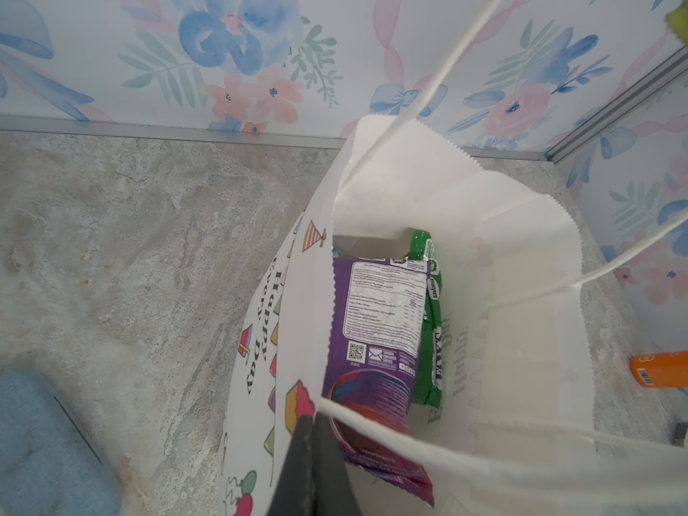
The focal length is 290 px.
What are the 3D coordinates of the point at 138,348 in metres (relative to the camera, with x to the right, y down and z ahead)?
(-0.224, 0.092, 0.292)

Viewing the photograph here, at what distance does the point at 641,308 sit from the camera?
0.68 metres

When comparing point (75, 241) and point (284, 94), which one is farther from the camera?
point (284, 94)

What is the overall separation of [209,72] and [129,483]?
0.46m

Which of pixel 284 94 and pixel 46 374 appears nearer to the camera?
pixel 46 374

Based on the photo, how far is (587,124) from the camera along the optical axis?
745mm

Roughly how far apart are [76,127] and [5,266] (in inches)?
7.41

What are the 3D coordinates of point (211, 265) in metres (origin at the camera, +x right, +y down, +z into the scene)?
(-0.170, 0.009, 0.353)

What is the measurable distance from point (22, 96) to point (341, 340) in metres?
0.50

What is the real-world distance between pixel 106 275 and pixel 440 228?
359 millimetres

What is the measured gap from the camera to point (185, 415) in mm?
287

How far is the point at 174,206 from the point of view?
0.36 meters

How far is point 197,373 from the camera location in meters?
0.30

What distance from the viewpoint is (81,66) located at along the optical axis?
32.8cm

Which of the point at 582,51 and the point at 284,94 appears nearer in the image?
the point at 284,94

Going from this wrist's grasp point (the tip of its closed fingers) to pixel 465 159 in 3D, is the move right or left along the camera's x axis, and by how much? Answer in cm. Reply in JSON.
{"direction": "right", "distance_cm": 8.9}

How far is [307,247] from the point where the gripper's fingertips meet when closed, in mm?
65

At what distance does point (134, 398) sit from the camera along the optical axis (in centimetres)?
27.5

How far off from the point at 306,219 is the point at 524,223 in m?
0.18

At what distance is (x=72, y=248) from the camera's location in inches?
11.89

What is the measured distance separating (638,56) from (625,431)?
62.5cm

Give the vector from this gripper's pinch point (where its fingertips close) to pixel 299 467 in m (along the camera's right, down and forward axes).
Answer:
(-0.002, -0.006, -0.027)

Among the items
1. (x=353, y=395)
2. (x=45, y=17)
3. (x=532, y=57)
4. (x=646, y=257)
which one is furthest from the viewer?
(x=646, y=257)

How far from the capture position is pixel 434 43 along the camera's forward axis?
1.461 ft

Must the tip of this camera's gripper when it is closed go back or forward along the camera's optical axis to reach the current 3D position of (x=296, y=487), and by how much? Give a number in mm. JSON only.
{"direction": "back", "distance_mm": 32}

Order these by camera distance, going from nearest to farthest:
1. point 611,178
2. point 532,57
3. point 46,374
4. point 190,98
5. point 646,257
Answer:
point 46,374 → point 190,98 → point 532,57 → point 646,257 → point 611,178

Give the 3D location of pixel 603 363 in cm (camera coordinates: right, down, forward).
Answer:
(45.3, 17.5, 55.2)
